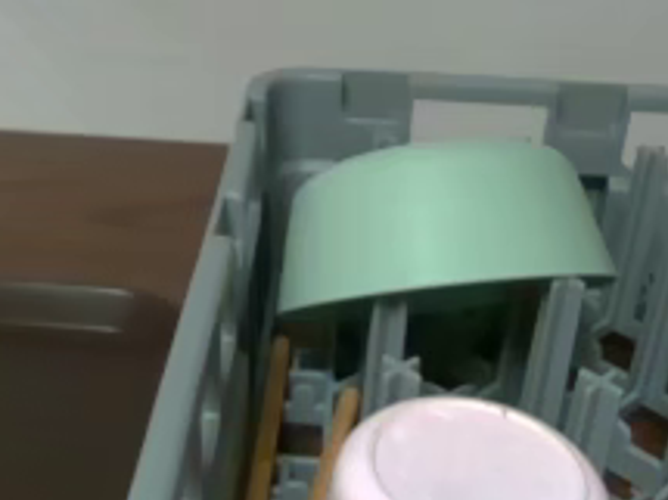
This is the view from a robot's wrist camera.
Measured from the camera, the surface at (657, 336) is 40 centimetres away.
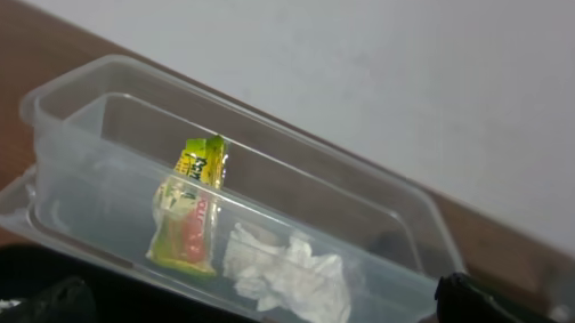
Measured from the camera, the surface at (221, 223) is 23 centimetres away.
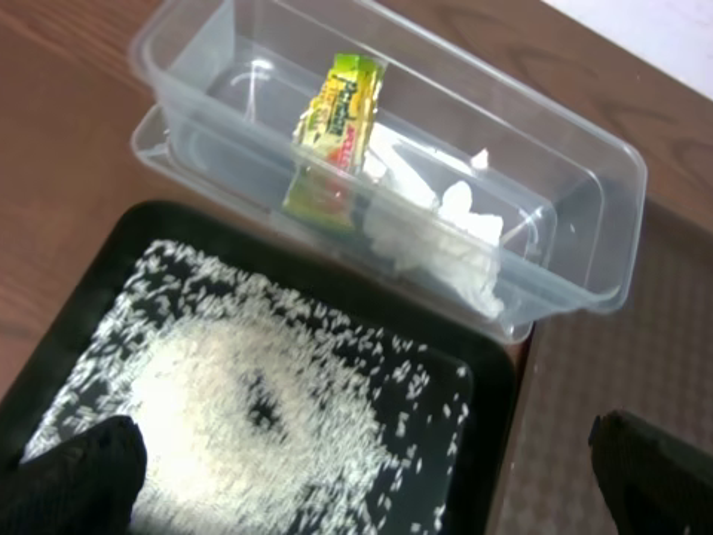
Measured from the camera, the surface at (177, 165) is 35 centimetres away.
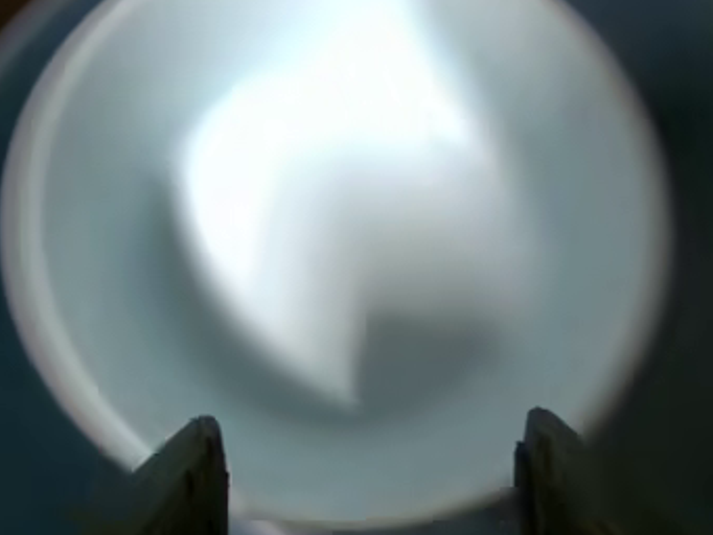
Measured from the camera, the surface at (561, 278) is 16 centimetres away.
